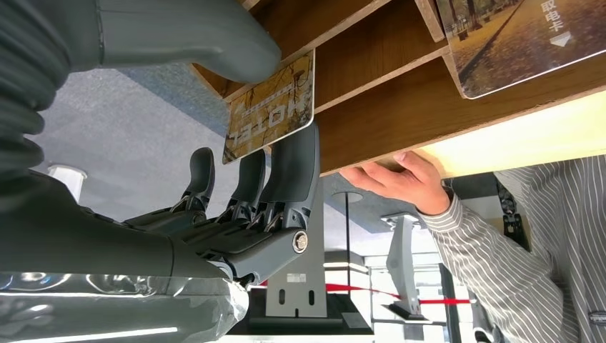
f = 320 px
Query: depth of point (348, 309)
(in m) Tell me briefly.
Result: From the lens, point (348, 309) is about 0.974 m away.
